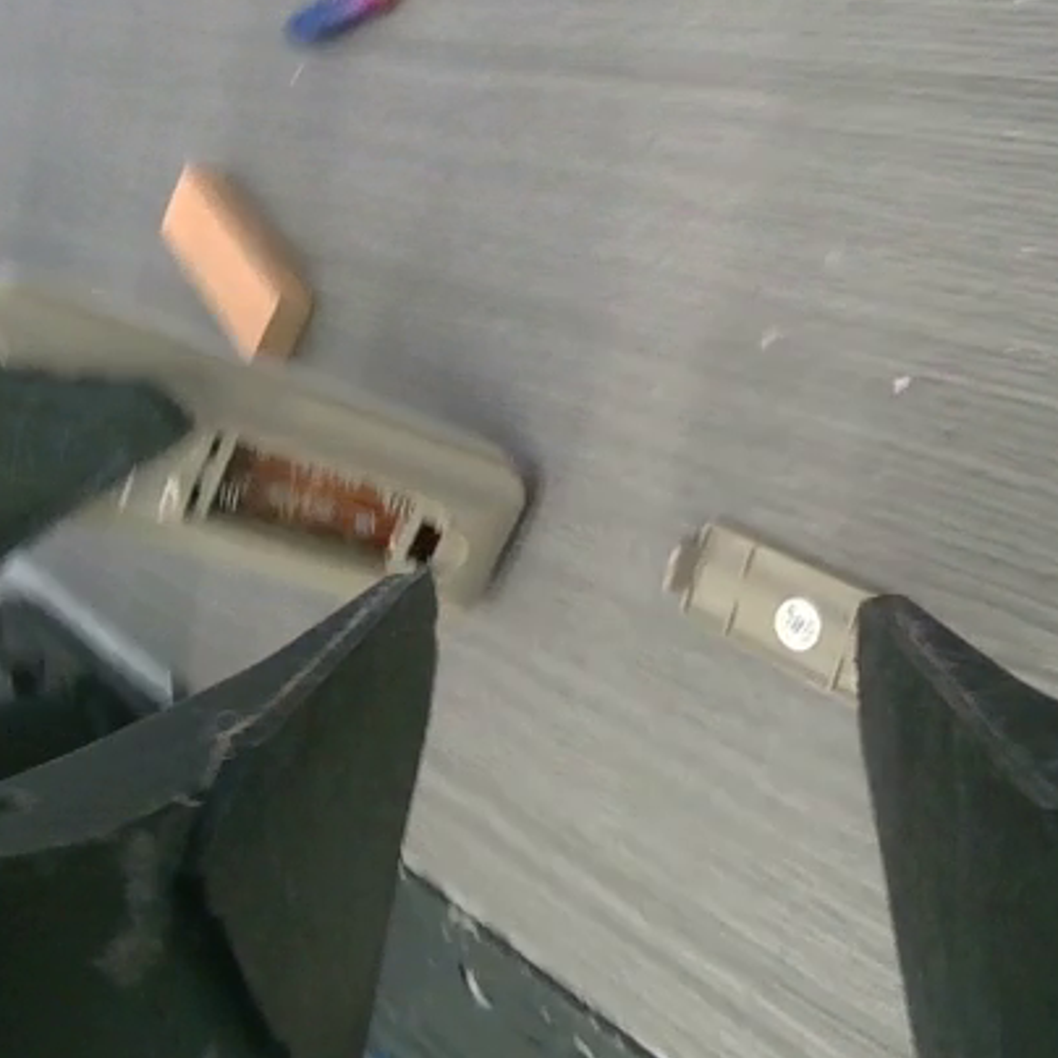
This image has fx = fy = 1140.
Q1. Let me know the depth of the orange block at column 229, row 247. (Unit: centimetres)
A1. About 36.6 centimetres

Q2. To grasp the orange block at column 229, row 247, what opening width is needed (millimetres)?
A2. About 33 millimetres

